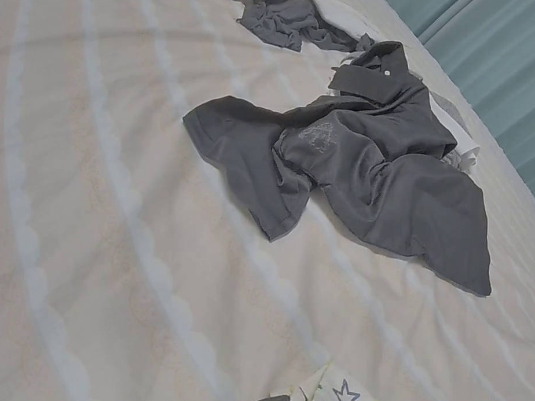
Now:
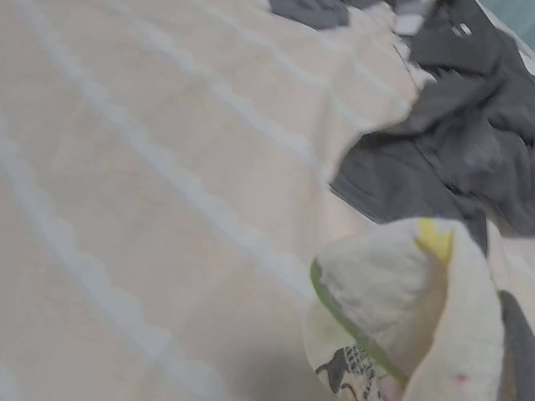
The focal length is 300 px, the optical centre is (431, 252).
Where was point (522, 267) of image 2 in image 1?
[343, 263]
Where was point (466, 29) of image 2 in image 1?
[387, 72]
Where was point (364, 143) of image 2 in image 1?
[231, 107]
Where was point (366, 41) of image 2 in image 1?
[300, 64]
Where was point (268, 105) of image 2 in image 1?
[184, 65]
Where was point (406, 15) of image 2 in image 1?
[349, 56]
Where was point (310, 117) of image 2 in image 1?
[207, 82]
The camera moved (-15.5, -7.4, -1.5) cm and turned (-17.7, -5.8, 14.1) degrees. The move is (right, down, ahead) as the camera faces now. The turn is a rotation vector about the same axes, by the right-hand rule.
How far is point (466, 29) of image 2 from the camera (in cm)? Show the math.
Same point in image 1: (387, 72)
Lens distortion: too large to triangulate
Depth by eye ≈ 33.2 cm
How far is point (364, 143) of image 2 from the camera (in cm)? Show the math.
Same point in image 1: (231, 107)
Lens distortion: too large to triangulate
Depth by eye ≈ 21.9 cm
